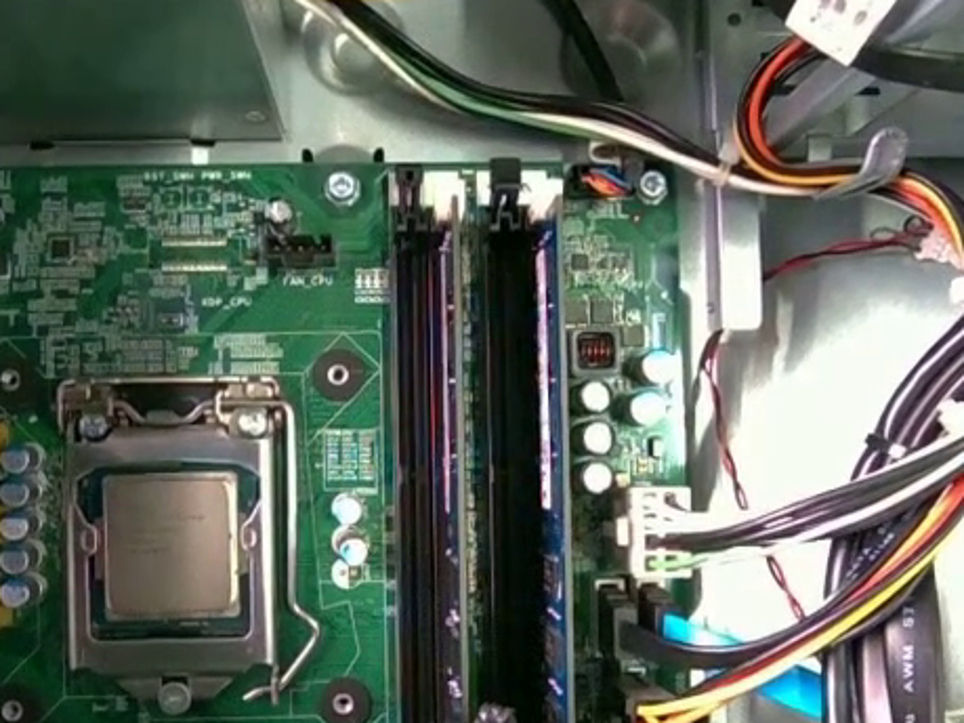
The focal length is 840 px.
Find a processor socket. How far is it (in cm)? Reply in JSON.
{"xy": [169, 547], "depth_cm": 18.4}
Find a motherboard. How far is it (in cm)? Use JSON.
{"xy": [150, 473], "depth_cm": 18.5}
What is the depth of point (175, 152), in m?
0.199
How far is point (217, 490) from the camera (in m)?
0.185
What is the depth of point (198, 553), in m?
0.185
